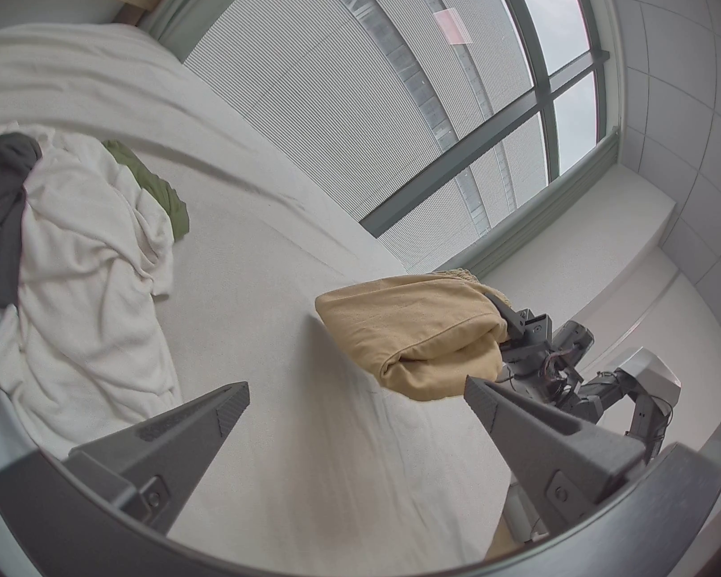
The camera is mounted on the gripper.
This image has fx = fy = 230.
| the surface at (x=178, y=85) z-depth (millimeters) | 383 |
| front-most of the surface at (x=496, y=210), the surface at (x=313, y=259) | surface at (x=313, y=259) |
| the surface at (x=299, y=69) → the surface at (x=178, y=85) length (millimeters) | 588 |
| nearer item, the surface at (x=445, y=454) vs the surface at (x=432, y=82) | surface at (x=445, y=454) |
